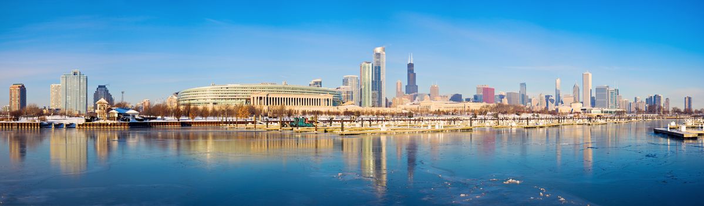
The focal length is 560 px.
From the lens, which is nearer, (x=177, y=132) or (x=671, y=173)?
(x=671, y=173)

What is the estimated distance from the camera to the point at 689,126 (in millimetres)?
72312

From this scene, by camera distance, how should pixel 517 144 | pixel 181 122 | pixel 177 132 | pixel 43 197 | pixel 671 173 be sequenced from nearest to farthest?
1. pixel 43 197
2. pixel 671 173
3. pixel 517 144
4. pixel 177 132
5. pixel 181 122

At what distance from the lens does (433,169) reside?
68.6 feet

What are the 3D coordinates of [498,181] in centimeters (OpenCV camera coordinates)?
(470, 251, 1778)

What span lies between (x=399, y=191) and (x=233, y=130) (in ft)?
155

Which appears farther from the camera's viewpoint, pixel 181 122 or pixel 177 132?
pixel 181 122

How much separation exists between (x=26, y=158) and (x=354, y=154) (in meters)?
14.9

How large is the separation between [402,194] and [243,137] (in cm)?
3045

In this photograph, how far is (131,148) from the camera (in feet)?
103

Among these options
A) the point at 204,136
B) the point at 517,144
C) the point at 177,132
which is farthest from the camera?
the point at 177,132

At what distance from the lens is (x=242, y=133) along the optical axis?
52438mm

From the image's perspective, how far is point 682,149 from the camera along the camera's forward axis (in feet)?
102

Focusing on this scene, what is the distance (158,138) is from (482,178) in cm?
3028

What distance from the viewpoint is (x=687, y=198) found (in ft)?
49.4

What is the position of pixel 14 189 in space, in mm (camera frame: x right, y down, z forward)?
(-9741, 2499, 16031)

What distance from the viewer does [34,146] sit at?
33.1 m

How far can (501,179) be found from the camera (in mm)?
18312

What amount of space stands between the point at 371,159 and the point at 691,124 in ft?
229

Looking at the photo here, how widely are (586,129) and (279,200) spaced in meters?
58.2

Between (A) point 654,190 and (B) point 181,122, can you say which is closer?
(A) point 654,190

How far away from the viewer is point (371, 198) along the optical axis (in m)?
14.8

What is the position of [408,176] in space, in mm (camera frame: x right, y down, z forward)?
(1938, 2487, 18906)
